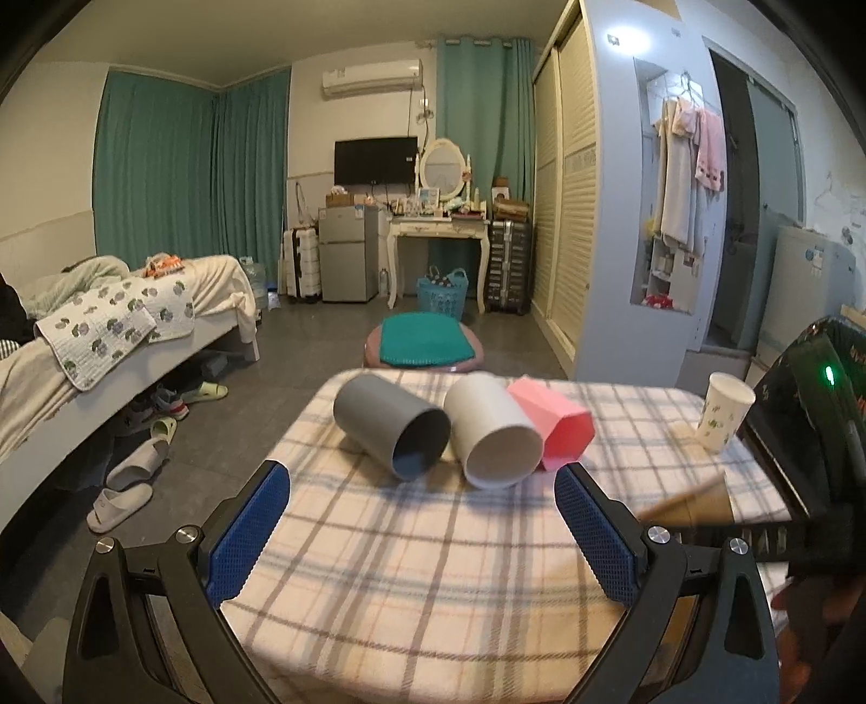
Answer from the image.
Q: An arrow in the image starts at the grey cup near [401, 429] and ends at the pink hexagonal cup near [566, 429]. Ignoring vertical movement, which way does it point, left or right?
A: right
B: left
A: A
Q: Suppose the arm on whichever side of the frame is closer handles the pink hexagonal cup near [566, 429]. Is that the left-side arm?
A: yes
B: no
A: B
